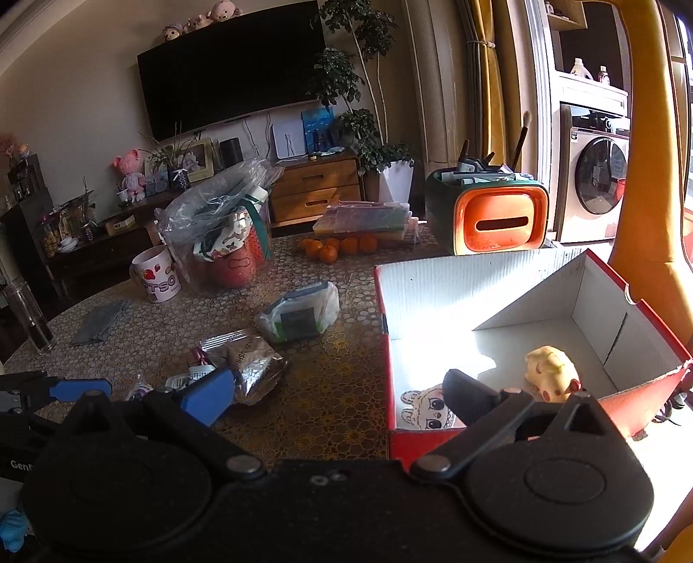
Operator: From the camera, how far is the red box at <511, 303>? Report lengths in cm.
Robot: 35.9 cm
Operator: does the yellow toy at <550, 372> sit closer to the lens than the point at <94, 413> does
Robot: no
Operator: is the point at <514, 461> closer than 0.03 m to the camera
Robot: no
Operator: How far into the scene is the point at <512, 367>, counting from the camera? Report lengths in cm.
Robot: 32.2 cm
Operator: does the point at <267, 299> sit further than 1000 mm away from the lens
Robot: no
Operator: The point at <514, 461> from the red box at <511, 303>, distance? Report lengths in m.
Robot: 0.358 m
